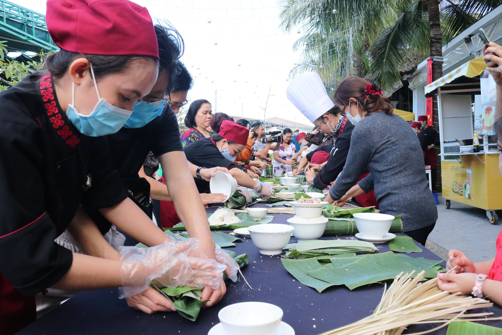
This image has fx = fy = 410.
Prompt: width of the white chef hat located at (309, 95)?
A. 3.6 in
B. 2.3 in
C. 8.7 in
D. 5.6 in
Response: C

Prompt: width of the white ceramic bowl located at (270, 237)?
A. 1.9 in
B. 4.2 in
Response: B

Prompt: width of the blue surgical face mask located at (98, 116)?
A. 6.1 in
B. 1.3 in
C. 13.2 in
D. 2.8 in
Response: A

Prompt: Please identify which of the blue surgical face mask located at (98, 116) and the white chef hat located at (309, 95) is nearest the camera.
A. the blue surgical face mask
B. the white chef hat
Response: A

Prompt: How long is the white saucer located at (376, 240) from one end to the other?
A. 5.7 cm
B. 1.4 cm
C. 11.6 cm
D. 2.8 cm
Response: C

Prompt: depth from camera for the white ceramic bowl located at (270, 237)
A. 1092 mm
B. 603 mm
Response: A

